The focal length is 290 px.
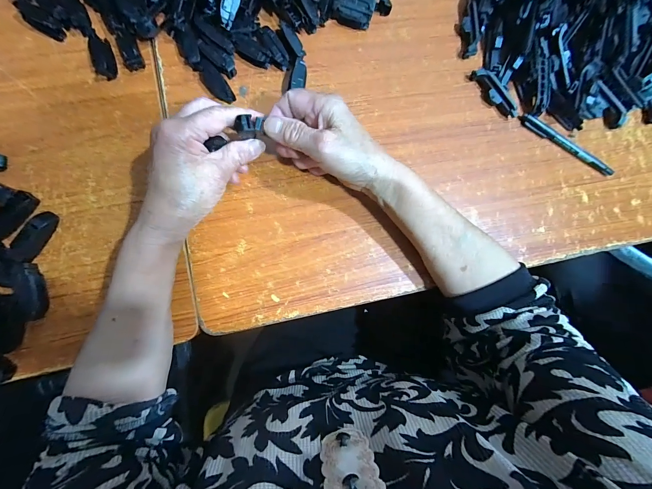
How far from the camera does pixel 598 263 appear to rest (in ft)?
1.740

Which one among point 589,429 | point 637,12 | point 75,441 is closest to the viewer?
point 589,429

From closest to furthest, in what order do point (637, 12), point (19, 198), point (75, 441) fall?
point (75, 441)
point (19, 198)
point (637, 12)

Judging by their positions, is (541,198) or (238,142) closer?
(238,142)

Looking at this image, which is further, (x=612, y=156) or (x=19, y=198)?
(x=612, y=156)

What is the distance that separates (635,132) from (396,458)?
51.3 cm

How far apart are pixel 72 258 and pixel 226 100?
23.6cm

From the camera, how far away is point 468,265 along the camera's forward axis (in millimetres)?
286

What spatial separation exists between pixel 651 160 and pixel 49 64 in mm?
752

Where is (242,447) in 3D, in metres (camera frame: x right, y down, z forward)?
(-0.070, 0.171, 0.242)

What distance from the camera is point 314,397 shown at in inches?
11.24

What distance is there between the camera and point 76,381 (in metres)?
0.244

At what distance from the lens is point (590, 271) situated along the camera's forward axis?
0.540 metres

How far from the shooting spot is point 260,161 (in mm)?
329

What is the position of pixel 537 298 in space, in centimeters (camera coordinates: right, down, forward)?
(20.4, 5.2, 27.8)

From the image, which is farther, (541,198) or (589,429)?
(541,198)

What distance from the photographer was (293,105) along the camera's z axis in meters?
0.272

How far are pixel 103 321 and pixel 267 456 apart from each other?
17.9 cm

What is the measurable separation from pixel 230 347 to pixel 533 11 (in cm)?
93.5

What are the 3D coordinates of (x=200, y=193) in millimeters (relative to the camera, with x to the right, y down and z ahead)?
(-109, -44, 250)

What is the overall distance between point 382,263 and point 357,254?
3.1cm

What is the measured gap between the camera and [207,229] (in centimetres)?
31.0

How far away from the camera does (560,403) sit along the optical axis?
0.205m
